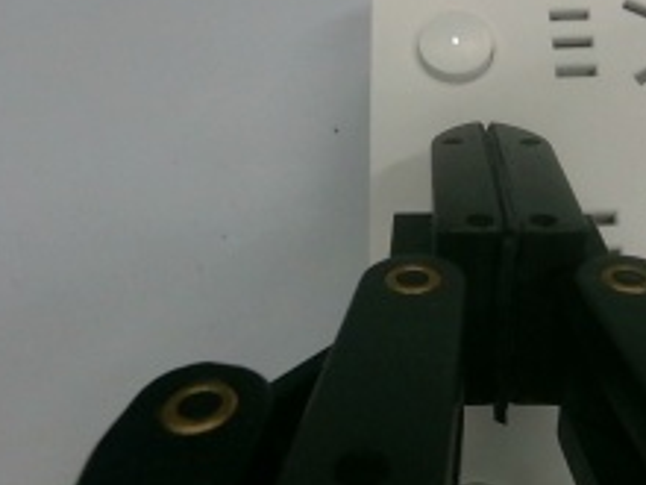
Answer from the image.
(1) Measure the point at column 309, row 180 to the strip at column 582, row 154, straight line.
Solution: The distance is about 6.7 cm.
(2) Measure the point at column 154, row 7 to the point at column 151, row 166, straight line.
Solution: The distance is about 4.9 cm.
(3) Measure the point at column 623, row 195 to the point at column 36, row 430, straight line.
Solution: The distance is about 12.9 cm.
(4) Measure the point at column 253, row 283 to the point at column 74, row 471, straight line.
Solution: The distance is about 5.2 cm.
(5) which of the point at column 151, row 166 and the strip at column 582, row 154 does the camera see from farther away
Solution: The point at column 151, row 166 is the more distant one.
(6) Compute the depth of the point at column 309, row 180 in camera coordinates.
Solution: 15.5 cm, roughly.
